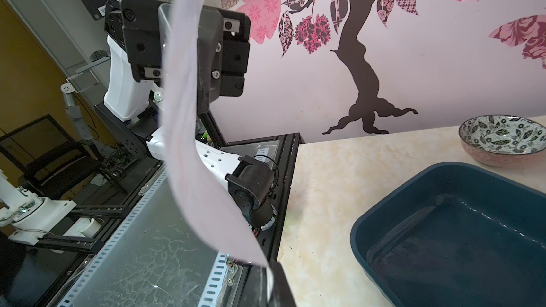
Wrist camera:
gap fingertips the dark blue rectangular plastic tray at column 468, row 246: 38.7 centimetres
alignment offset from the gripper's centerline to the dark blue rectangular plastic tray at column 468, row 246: right by 30.1 centimetres / down by 17.2 centimetres
